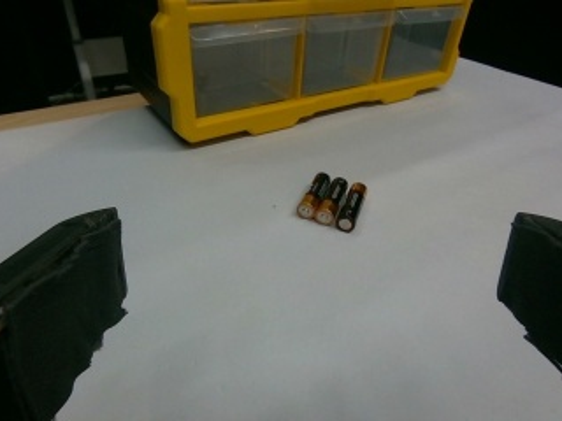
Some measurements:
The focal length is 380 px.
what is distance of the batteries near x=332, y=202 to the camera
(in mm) 283 mm
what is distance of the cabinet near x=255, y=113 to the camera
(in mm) 376 mm
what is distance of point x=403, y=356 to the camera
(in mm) 202 mm
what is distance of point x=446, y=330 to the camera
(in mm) 217 mm
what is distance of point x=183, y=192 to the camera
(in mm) 304 mm
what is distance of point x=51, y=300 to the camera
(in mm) 65 mm
